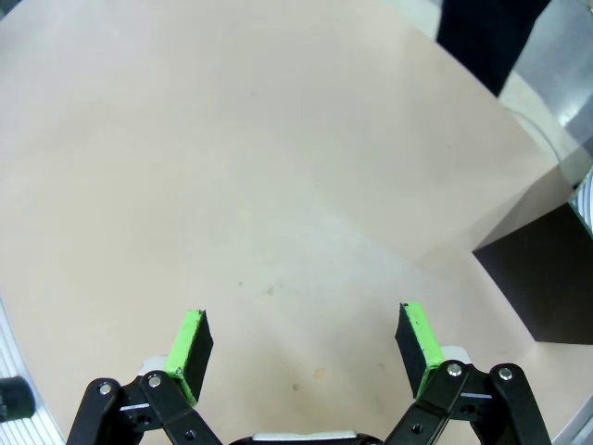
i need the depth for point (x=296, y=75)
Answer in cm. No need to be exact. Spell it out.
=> Thirty-two centimetres
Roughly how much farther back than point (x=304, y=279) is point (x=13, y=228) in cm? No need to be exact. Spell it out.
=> Four centimetres
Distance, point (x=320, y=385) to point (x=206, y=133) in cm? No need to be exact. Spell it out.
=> Twenty-six centimetres
